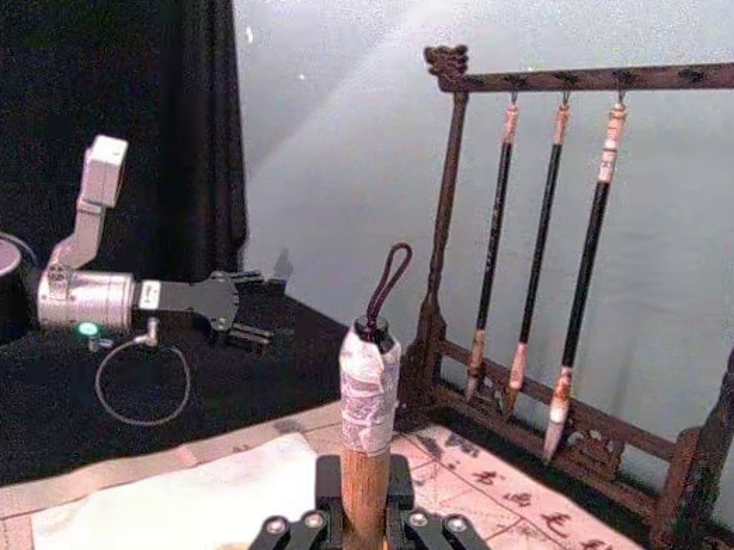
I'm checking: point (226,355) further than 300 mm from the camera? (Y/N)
Y
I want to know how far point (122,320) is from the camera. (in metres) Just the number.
0.484
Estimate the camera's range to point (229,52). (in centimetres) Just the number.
105.9
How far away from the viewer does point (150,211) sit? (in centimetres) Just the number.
105.8
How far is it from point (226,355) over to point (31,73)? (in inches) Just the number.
23.9
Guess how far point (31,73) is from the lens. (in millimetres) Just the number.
900
